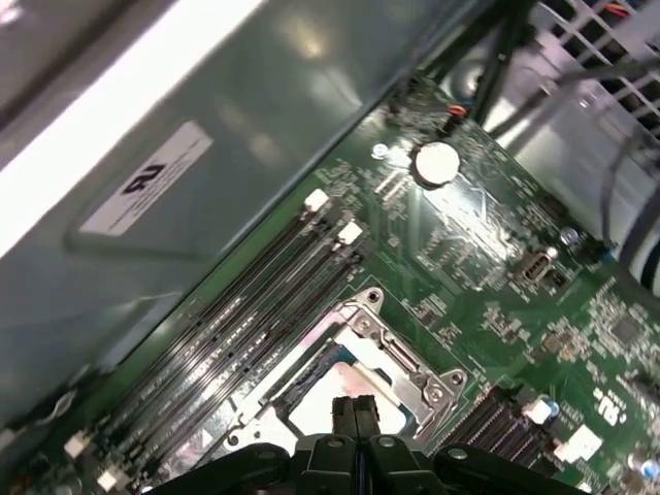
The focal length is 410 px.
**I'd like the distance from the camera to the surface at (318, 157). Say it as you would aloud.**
Eight inches.

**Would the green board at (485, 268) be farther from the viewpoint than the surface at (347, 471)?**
Yes.

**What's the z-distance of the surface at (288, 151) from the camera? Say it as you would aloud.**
Six inches.

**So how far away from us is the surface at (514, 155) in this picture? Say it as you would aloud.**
Eight inches.

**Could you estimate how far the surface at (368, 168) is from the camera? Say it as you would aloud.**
Eight inches.

